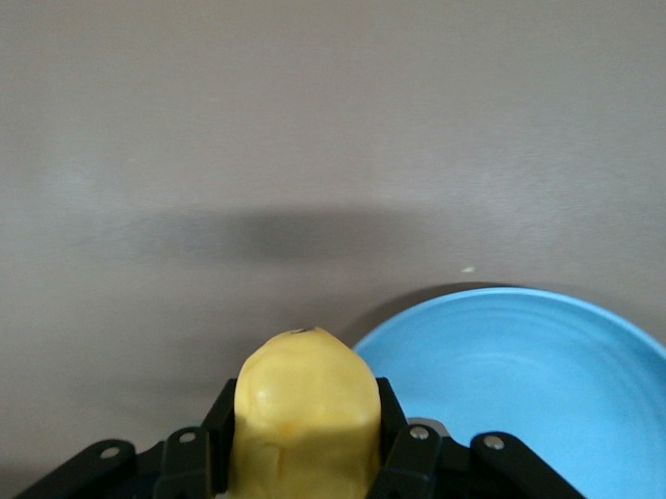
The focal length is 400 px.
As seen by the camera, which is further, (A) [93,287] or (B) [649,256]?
(A) [93,287]

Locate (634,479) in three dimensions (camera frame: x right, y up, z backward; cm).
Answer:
(15.0, -11.5, -20.1)

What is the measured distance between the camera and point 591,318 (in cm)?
19.7

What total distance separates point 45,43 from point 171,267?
162 millimetres

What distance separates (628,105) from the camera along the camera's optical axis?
198 millimetres

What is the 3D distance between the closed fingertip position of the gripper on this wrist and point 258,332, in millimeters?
85

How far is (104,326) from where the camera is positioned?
258 millimetres

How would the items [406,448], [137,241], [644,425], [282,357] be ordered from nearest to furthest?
[406,448] → [282,357] → [644,425] → [137,241]

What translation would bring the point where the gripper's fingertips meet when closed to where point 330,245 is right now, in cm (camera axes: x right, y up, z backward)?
(0.8, 6.3, -6.5)

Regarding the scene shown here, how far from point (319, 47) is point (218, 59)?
0.198 ft

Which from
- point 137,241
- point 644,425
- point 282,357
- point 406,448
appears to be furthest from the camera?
point 137,241

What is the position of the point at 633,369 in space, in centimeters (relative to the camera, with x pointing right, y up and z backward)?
(14.7, -5.9, -19.7)

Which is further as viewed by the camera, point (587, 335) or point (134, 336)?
point (134, 336)

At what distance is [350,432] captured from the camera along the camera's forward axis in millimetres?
123

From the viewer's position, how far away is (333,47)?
0.22 meters

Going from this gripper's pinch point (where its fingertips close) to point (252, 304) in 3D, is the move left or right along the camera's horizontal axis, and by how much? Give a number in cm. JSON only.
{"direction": "left", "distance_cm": 3.9}

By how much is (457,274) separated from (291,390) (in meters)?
0.12

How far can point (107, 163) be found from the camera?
24.9 cm

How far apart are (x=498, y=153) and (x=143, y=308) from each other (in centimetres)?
22.8

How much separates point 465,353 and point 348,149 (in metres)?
0.13

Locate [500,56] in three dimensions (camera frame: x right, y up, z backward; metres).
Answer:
(0.085, 0.100, -0.206)

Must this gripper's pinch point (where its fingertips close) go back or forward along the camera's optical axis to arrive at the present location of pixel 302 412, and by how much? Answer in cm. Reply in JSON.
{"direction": "back", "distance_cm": 3.8}

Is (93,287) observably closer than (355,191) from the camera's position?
No

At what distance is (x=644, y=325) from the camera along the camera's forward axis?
0.20 metres

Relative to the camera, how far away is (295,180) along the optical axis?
229mm

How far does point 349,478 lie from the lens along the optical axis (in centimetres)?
12.1

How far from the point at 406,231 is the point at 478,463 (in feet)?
0.45
